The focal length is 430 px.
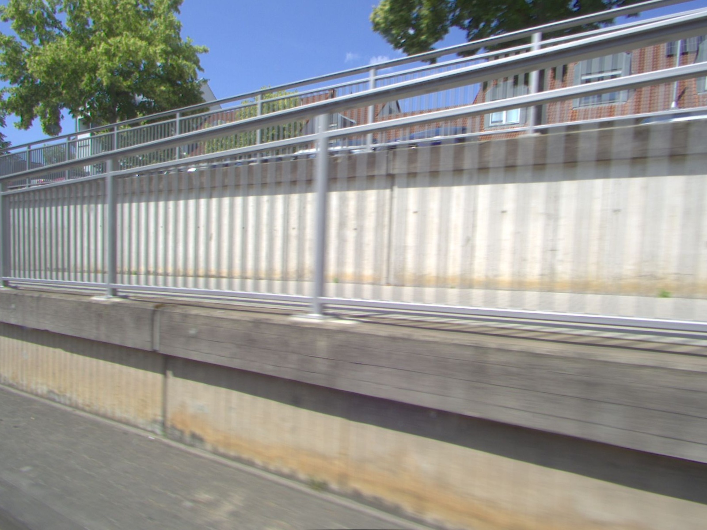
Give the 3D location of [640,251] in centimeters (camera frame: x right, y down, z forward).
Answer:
(316, -14, 474)

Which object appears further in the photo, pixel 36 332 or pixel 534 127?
pixel 36 332

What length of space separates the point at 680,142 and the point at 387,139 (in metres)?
3.81

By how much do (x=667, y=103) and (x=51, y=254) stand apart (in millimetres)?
5406

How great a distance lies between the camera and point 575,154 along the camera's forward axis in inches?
199

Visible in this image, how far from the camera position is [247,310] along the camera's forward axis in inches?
129

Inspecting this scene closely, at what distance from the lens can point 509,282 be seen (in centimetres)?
554

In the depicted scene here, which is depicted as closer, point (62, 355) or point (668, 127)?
point (668, 127)

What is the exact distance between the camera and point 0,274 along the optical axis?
5466mm

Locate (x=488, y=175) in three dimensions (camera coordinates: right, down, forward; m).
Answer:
(1.76, -1.12, 5.65)

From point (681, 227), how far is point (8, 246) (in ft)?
25.3

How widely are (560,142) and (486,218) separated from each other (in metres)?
3.82

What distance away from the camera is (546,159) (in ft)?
17.0

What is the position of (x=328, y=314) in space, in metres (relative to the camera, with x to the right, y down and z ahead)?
(-0.16, 0.30, 2.78)

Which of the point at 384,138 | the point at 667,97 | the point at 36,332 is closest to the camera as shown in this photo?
the point at 667,97

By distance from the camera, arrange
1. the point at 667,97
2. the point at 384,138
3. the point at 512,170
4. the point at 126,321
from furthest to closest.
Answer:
the point at 512,170, the point at 126,321, the point at 384,138, the point at 667,97

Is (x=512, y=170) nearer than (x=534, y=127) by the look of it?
No

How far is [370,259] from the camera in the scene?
6.65 m

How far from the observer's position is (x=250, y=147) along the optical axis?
9.85 feet

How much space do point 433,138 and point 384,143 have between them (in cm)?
29

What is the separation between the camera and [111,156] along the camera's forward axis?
12.9ft

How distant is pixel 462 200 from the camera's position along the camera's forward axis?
19.2 ft

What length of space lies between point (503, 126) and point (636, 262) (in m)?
3.66
